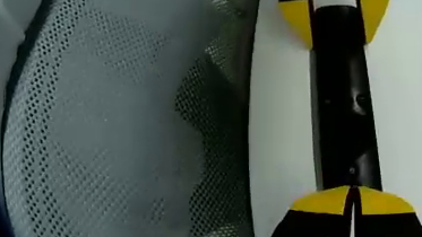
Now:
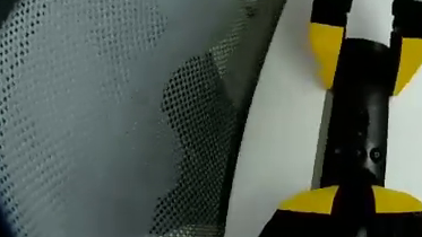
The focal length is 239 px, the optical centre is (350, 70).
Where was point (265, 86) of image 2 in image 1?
[257, 62]
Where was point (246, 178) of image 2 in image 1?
[257, 144]
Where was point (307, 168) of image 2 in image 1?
[306, 122]
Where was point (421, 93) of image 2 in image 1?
[395, 35]
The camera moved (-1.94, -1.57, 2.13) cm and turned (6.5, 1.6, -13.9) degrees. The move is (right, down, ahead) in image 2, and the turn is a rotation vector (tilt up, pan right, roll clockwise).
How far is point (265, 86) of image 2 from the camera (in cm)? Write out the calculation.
Match in image 1: (257, 62)
Lens distortion: too large to triangulate
Depth: about 16.4 cm
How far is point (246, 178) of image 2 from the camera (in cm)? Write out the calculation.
Match in image 1: (257, 144)
Lens distortion: too large to triangulate
Depth: about 12.9 cm
